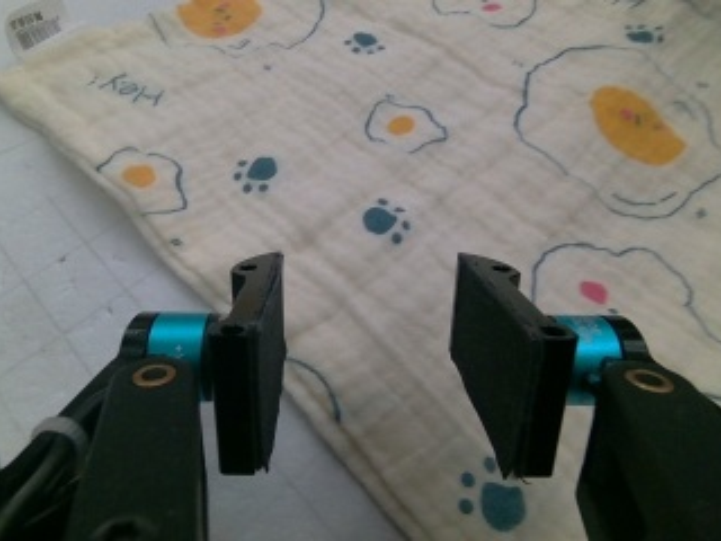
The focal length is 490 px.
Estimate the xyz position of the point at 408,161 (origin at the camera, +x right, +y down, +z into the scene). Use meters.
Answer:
(0.016, -0.038, 0.170)

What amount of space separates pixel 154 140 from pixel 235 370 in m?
0.128

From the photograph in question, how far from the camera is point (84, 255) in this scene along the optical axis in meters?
0.140

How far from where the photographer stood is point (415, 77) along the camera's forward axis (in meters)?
0.197

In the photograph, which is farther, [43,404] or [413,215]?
[413,215]

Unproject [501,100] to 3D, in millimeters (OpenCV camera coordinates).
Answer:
(54, -65, 192)

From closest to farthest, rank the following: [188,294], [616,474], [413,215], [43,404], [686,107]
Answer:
[616,474]
[43,404]
[188,294]
[413,215]
[686,107]

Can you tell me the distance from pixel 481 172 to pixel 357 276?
0.199ft

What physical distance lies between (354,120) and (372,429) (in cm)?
11.3

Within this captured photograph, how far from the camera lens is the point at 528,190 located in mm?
166

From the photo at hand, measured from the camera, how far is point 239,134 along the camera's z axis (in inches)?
6.83

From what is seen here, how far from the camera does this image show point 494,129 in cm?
18.2

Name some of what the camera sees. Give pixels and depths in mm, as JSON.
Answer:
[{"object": "cloth", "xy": [431, 145], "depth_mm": 176}]

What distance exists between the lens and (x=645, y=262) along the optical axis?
152mm

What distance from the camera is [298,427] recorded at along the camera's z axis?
11.7 cm

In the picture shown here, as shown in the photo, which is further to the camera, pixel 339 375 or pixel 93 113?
pixel 93 113

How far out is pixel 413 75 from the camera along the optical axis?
7.81 inches

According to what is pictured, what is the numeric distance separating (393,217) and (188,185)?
0.068 m
